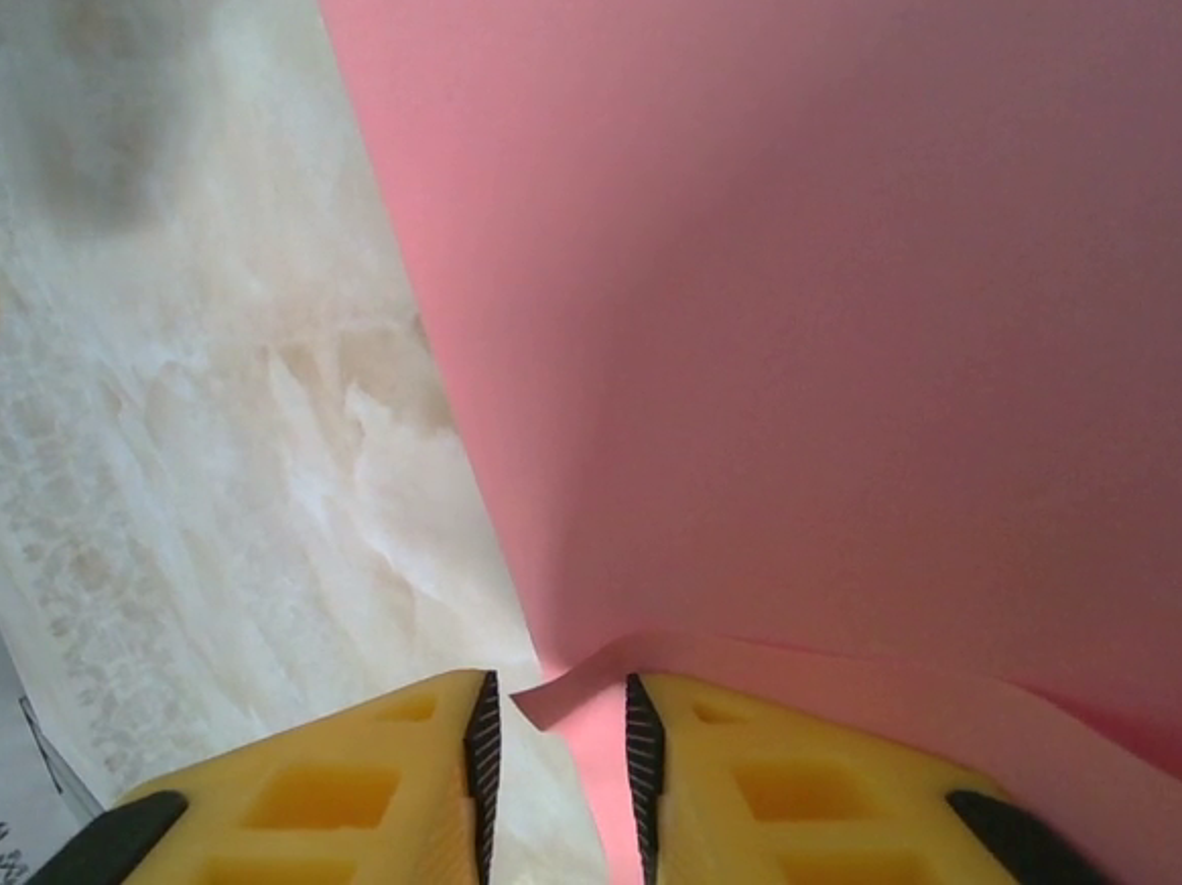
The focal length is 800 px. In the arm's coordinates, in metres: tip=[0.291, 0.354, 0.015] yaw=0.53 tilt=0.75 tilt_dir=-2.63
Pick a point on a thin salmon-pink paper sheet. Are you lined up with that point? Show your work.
Thin salmon-pink paper sheet: pixel (805, 216)
Going straight down, the gripper lands at: (591, 690)
Gap right in the picture ≈ 0.019 m
Gap up in the picture ≈ 0.060 m
Picture right, in the arm's axes = (cos(yaw), sin(yaw)) = (cos(0.53), sin(0.53)) = (0.863, 0.506)
Picture up, in the arm's axes = (-sin(yaw), cos(yaw)) = (-0.506, 0.863)
Move = gap right × picture right + gap up × picture up = 0.019 × (0.863, 0.506) + 0.060 × (-0.506, 0.863) = (-0.014, 0.061) m
Target = tip + move = (0.291, 0.354) + (-0.014, 0.061) = (0.277, 0.415) m
Length of the move = √((-0.014)² + 0.061²) = 0.063 m
Lined up (within 0.02 m)? 0.063 ≥ 0.02, so no
